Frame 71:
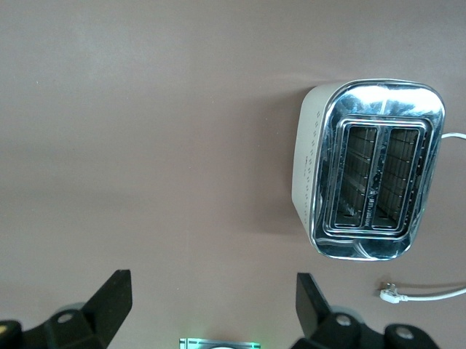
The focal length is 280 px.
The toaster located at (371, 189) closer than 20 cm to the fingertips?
No.
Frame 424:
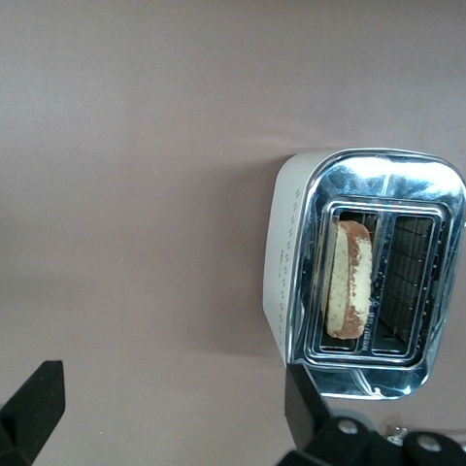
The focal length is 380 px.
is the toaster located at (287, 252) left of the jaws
No.
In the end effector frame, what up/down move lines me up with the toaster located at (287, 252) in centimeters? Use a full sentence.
In the wrist camera image, the vertical offset of the toaster located at (287, 252) from the gripper's pointing line is 1.6 cm up.
